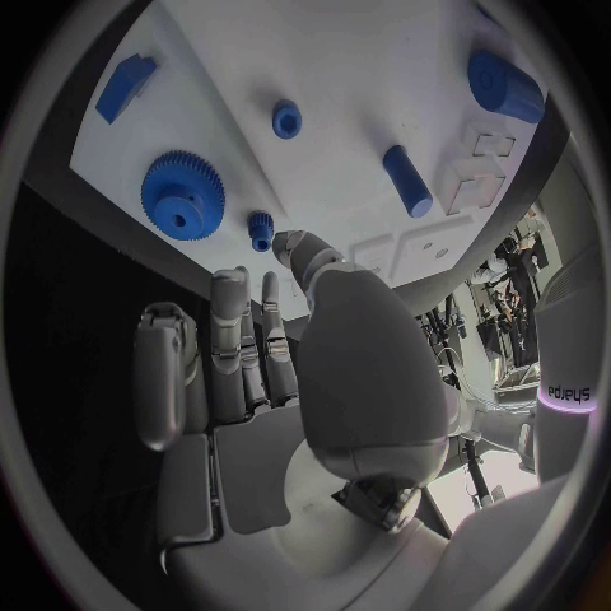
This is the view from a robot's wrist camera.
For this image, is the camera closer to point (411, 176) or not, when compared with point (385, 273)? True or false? true
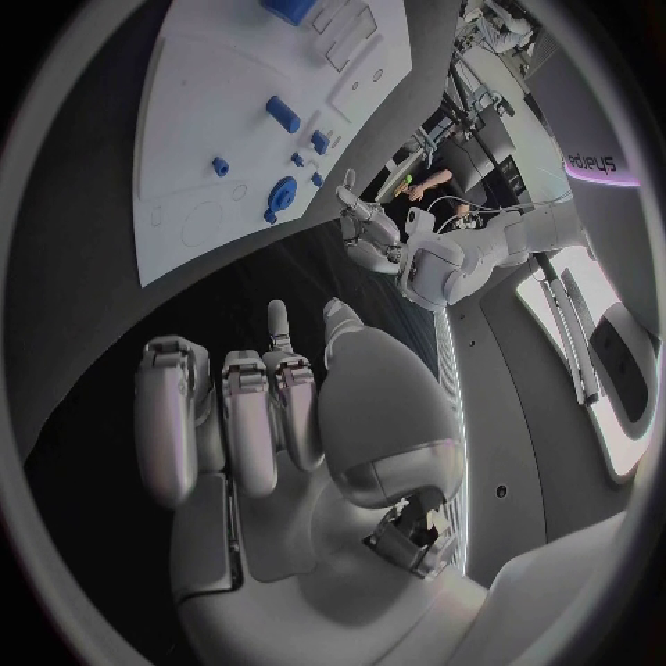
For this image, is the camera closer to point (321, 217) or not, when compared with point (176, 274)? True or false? false
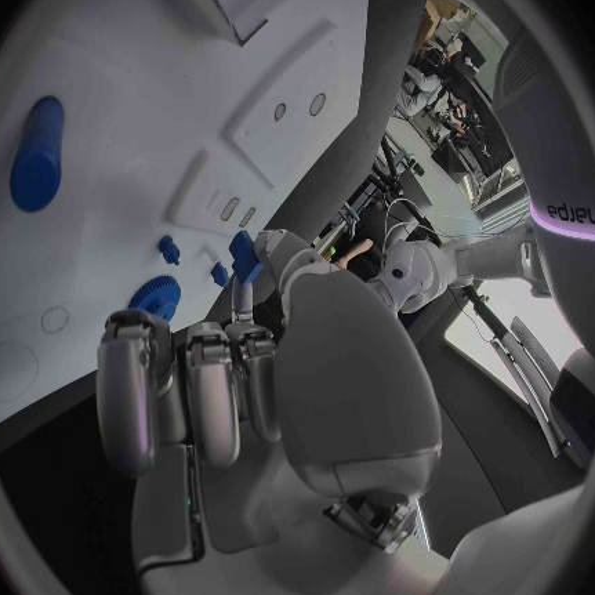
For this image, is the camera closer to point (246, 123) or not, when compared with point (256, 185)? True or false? true
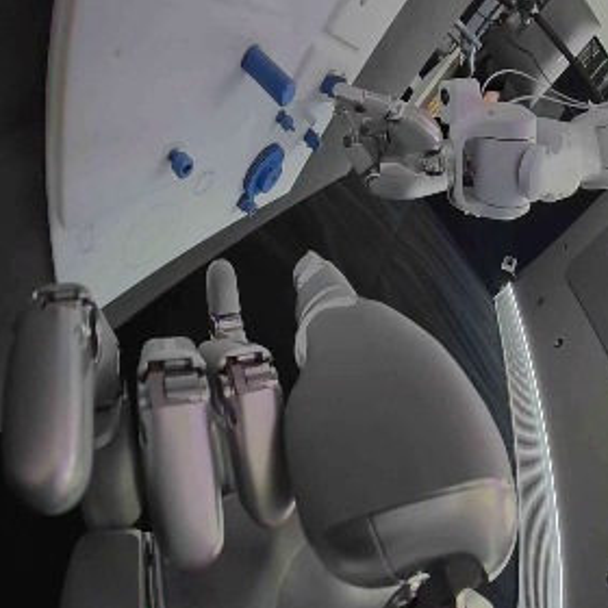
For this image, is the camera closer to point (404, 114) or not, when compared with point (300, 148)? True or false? true
